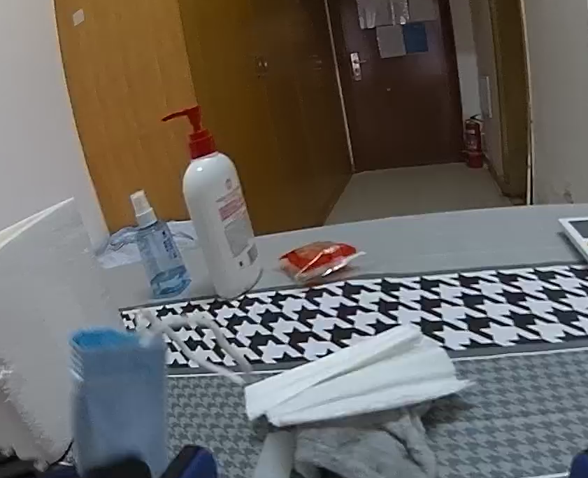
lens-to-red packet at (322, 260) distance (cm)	42
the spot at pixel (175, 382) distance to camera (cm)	33
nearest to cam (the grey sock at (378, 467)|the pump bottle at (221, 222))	grey sock
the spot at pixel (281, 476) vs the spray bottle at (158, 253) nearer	spot at pixel (281, 476)
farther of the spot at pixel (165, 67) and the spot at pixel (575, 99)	spot at pixel (165, 67)
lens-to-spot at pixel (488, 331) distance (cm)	28
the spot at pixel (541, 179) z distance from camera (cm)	170
